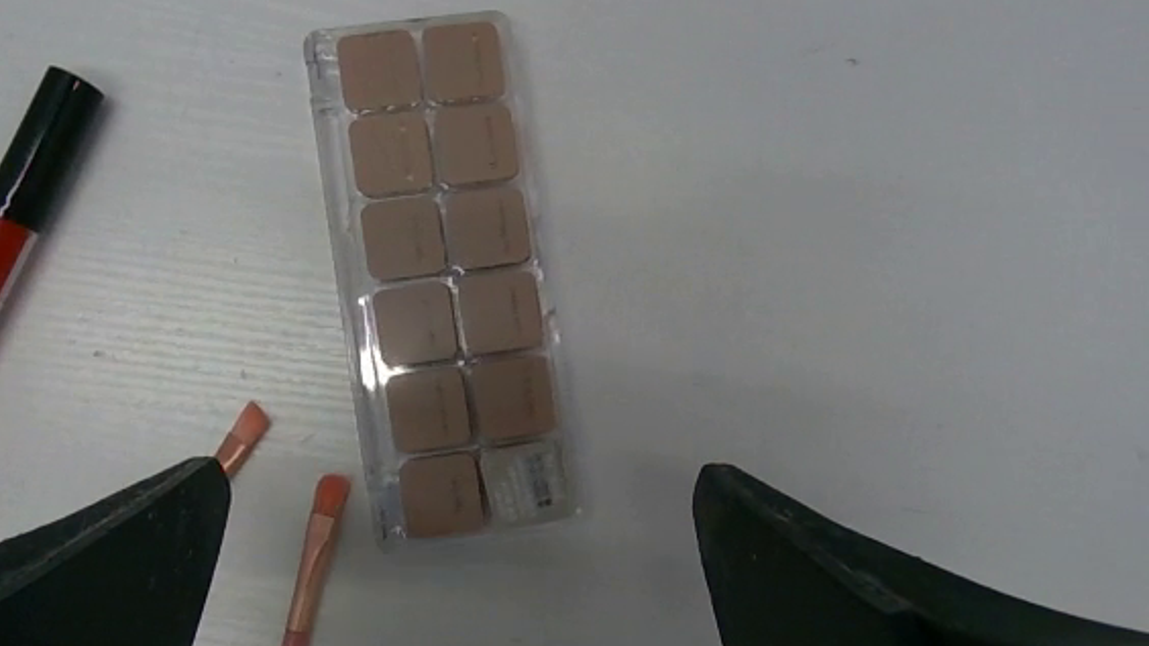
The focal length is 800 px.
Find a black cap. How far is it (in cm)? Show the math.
Position in the image: (33, 170)
Opposite edges: (10, 219), (79, 80)
Span in the image = √((79 − 10)² + (219 − 80)²) = 155 px
Physical span ≈ 3.7 cm
Distance from the camera = focal length × physical span ÷ span in the image = 800 × 3.7 ÷ 155 = 19.1 cm
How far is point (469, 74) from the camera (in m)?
0.20
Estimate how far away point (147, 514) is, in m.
0.12
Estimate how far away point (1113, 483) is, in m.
0.21
